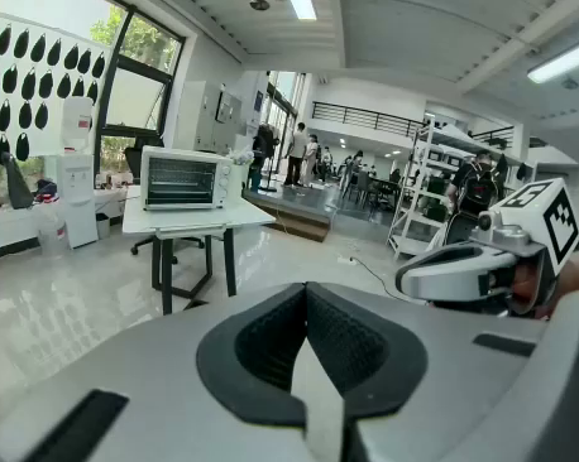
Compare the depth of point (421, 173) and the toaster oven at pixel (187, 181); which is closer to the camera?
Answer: the toaster oven at pixel (187, 181)
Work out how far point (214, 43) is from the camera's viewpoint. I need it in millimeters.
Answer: 1994 mm
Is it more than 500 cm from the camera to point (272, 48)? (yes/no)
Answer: no
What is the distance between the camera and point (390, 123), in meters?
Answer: 3.994 m
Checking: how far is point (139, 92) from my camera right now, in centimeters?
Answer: 176.3 cm
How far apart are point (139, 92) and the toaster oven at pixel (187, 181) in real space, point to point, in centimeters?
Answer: 232.3 cm
